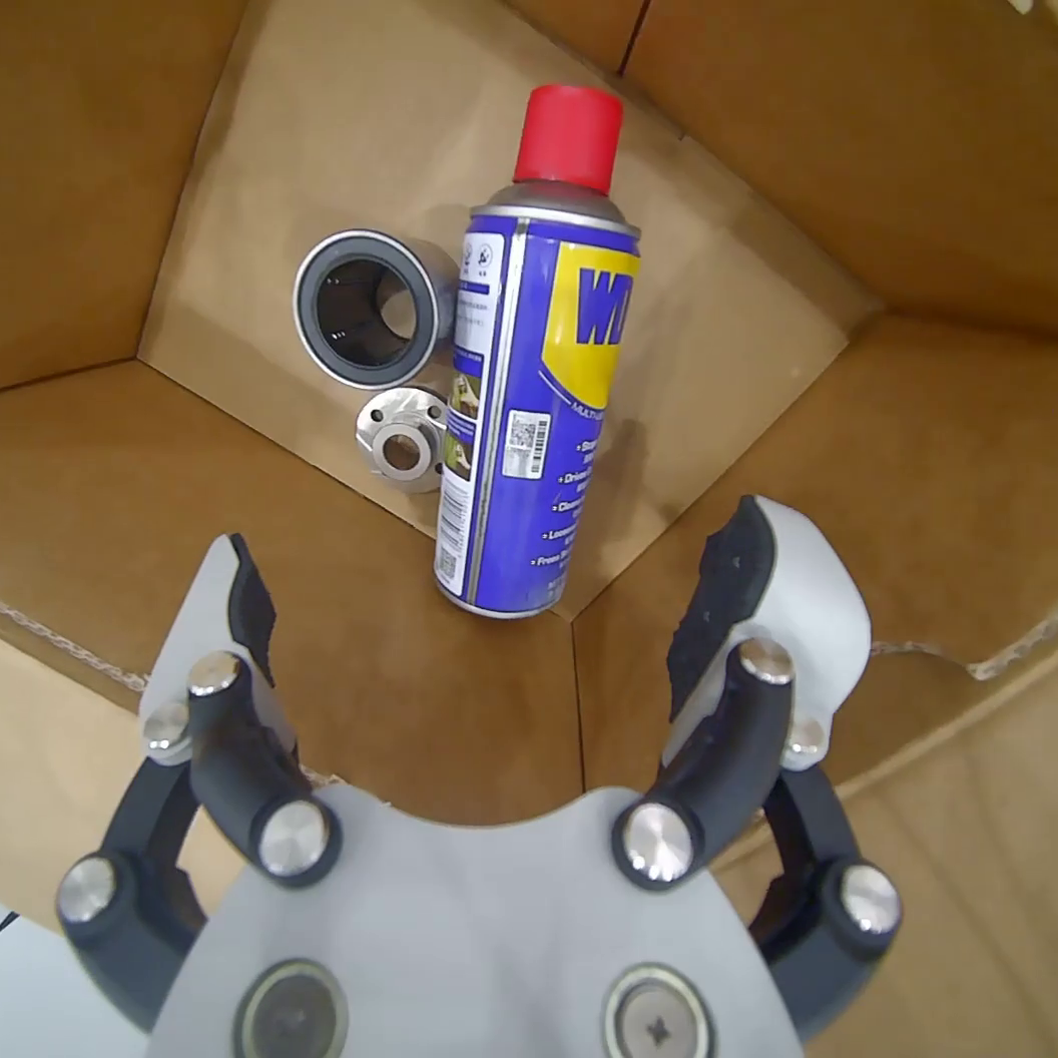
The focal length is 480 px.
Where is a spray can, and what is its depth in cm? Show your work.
Pixel: (534, 403)
Endpoints: (507, 619), (571, 86)
Size in pixels = √((571 − 507)² + (619 − 86)²) = 537 px
True size ≈ 19.6 cm
Depth = focal length × true size ÷ size in pixels = 480 × 19.6 ÷ 537 = 17.5 cm
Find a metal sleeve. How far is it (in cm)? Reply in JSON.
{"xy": [365, 306], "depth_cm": 20.3}
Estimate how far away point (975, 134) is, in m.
0.084
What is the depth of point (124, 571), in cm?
15.9
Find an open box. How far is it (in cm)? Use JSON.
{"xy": [21, 479], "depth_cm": 16.1}
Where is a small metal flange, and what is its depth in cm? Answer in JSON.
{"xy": [398, 441], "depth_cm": 23.9}
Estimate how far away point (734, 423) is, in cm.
22.9
